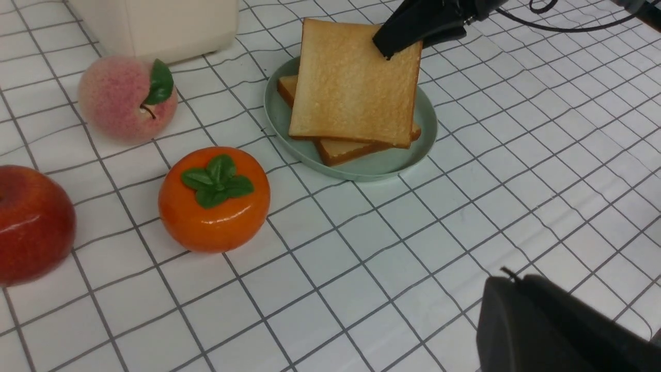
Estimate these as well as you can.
The range from the camera to the bread machine at 155,20 is 0.421 m.
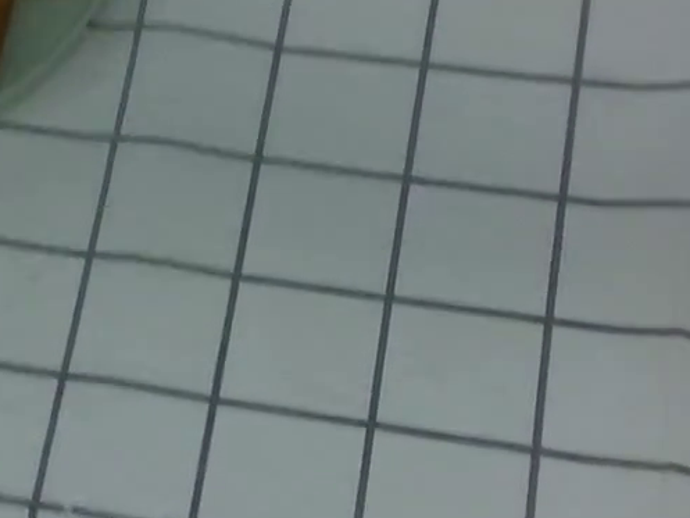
The range from the camera to the surface at 668,390 is 0.381 m.
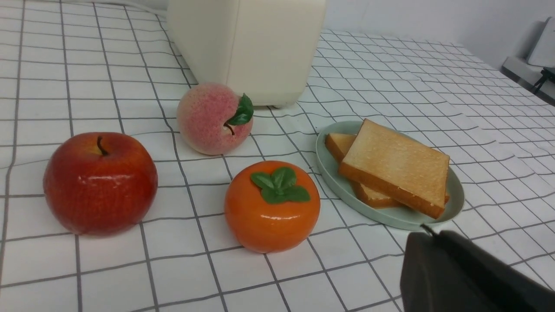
The range from the camera to the surface at 381,56 is 0.845 m.
